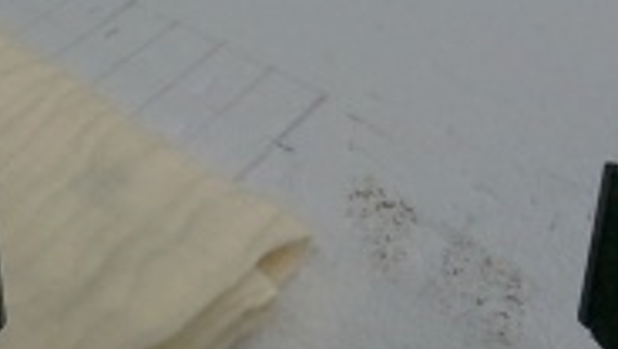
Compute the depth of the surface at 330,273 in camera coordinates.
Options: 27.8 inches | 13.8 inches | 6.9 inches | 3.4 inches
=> 6.9 inches
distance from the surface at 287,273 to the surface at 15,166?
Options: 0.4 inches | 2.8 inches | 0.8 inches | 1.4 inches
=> 2.8 inches
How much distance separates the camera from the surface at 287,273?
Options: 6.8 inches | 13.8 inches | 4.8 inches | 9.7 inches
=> 6.8 inches
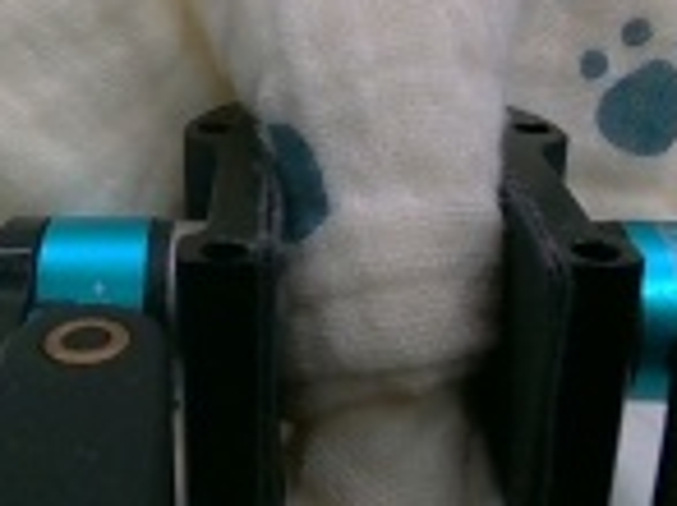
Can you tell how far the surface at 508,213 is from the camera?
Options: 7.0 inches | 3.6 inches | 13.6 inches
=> 3.6 inches
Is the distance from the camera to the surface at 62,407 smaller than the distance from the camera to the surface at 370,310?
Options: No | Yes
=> Yes
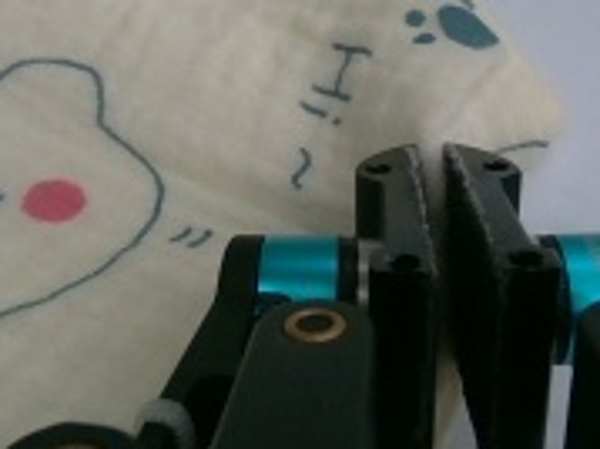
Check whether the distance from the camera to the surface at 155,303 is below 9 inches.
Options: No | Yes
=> Yes
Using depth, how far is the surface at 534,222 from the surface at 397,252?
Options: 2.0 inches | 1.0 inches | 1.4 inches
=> 1.4 inches
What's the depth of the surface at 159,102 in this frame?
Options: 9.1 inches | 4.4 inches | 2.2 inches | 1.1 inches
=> 4.4 inches
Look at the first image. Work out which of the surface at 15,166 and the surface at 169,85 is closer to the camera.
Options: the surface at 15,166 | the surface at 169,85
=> the surface at 15,166
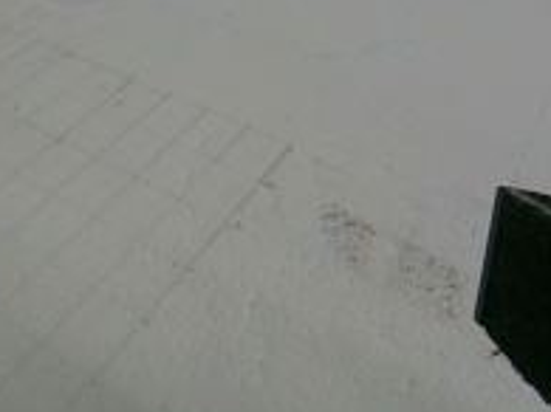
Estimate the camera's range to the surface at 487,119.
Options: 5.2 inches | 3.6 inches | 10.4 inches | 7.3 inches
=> 10.4 inches
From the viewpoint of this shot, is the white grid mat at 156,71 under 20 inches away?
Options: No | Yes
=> Yes
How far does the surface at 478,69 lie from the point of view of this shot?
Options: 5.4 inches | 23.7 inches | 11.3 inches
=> 11.3 inches
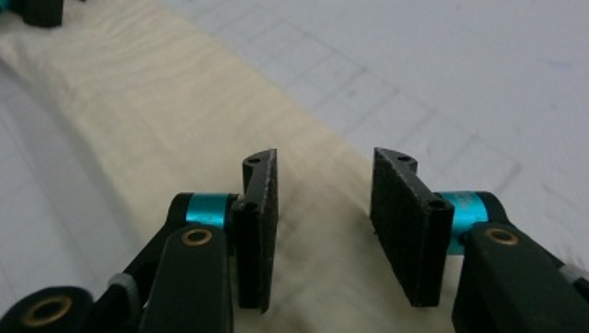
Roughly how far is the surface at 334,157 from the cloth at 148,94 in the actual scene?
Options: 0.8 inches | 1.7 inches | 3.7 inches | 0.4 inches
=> 3.7 inches
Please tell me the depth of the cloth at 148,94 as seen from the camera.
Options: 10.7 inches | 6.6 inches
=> 6.6 inches
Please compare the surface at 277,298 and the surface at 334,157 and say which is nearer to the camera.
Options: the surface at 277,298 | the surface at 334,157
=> the surface at 277,298
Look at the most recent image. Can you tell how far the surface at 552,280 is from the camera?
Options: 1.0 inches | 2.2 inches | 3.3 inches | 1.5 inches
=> 2.2 inches
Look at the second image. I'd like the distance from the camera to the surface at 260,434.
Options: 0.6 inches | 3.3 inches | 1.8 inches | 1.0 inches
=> 3.3 inches
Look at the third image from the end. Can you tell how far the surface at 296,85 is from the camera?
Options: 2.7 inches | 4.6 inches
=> 4.6 inches
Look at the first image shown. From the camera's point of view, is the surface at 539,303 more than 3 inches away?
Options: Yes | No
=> Yes
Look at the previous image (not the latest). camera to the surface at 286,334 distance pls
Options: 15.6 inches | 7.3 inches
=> 7.3 inches
